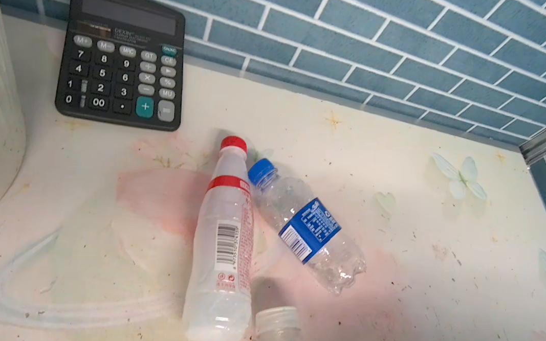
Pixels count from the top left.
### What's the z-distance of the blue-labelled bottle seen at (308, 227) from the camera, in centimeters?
The blue-labelled bottle seen at (308, 227) sits 34.7 centimetres from the camera.

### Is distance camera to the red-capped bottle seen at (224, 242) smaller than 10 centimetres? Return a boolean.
False

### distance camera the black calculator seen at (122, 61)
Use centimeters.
From the lens, the black calculator seen at (122, 61) is about 40.1 centimetres away.

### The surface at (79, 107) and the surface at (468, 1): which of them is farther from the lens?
For the surface at (79, 107) versus the surface at (468, 1), the deeper object is the surface at (468, 1).

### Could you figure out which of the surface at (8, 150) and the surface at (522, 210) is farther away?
Of the surface at (8, 150) and the surface at (522, 210), the one sitting further away is the surface at (522, 210).

